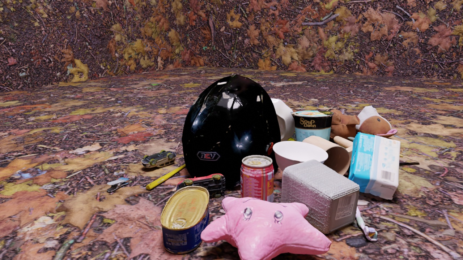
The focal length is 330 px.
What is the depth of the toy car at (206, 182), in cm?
69.4
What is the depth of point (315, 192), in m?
0.565
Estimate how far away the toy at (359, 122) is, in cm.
101.2
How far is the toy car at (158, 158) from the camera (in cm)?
86.7
